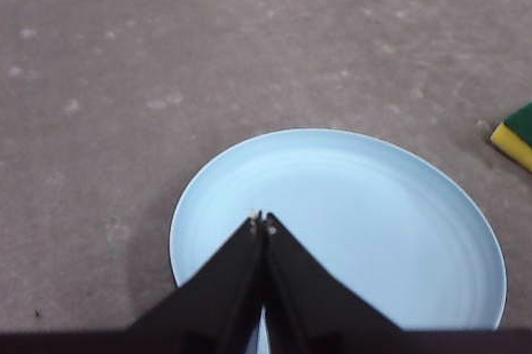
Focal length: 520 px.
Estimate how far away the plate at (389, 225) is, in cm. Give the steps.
Actual size ≈ 20.6 cm
Edges: (183, 192), (502, 254)
Size in pixels = √((502 - 183)² + (254 - 192)²) = 325 px
Distance = focal length · actual size / size in pixels = 520 · 20.6 / 325 = 33.0 cm
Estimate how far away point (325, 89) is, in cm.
49.5
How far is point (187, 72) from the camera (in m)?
0.500
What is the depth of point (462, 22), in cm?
62.7
